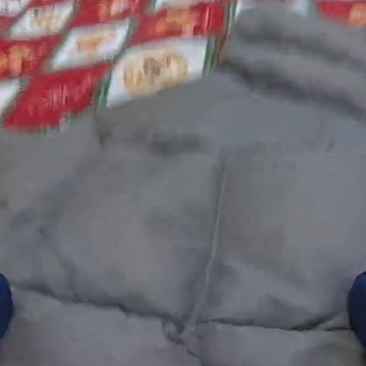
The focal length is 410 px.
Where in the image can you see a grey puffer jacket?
(255, 210)

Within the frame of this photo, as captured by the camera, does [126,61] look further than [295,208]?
Yes

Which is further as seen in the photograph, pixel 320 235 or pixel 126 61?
pixel 126 61

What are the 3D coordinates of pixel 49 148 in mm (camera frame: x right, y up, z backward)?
(-73, 18, -213)

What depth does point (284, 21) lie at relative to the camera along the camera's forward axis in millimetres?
260

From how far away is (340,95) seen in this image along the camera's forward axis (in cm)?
23.4

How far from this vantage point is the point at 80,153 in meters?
0.212

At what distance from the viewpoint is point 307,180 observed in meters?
0.171

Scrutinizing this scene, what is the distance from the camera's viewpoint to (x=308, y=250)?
0.490 feet

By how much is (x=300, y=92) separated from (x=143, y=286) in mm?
156

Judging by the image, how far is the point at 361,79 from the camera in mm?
237

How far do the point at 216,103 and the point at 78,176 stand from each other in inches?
3.71

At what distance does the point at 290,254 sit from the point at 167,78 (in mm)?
211

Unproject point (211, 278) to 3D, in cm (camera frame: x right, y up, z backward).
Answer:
(1.1, -3.7, -15.4)

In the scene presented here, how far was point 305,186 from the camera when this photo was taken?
0.169 meters

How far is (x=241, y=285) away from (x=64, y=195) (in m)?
0.090

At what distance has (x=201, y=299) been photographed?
5.93 inches

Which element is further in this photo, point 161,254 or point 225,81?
point 225,81
